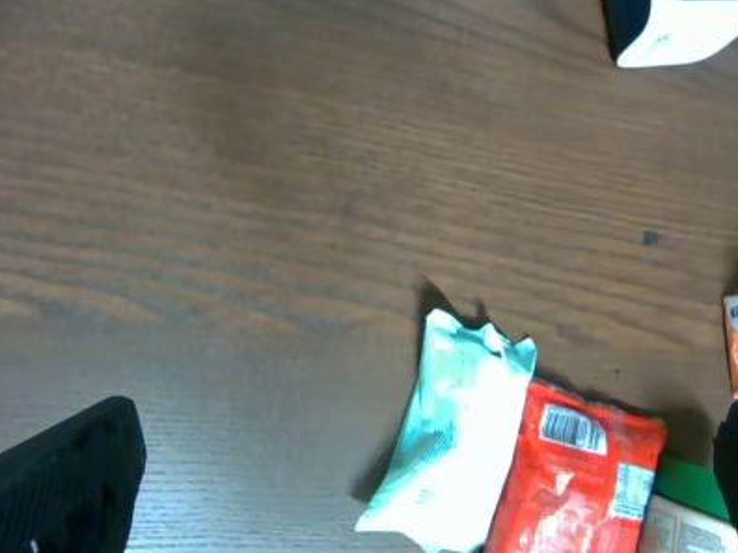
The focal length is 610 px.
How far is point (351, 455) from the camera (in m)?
0.35
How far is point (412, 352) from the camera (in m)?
0.37
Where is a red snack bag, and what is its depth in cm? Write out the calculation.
Position in the image: (587, 449)
Endpoints: (512, 467), (646, 502)
Span in pixels = √((646 - 512)² + (502 - 467)²) = 138 px
Actual span ≈ 8.7 cm
Depth = focal length · actual span / span in pixels = 610 · 8.7 / 138 = 38.5 cm
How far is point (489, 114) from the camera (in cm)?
40.5
